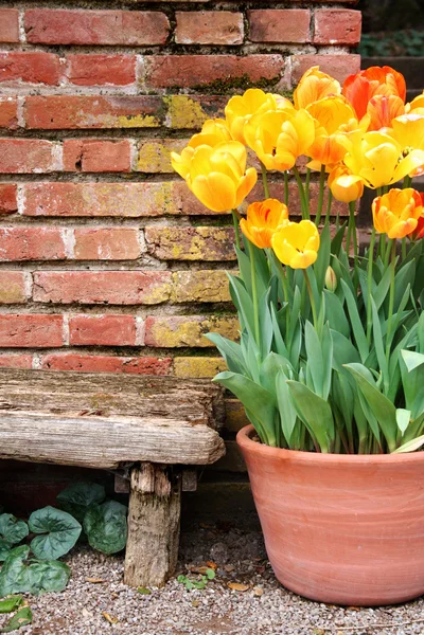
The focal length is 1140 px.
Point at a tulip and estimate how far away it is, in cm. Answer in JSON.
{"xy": [280, 137], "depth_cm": 122.4}
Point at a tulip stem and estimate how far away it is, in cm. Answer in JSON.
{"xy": [370, 284], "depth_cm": 127.9}
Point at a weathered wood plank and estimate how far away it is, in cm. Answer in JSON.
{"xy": [153, 526], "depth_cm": 137.6}
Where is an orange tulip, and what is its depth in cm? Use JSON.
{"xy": [373, 87], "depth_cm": 127.1}
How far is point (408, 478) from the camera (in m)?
1.271
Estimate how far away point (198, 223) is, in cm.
157.2
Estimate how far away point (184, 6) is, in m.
1.531
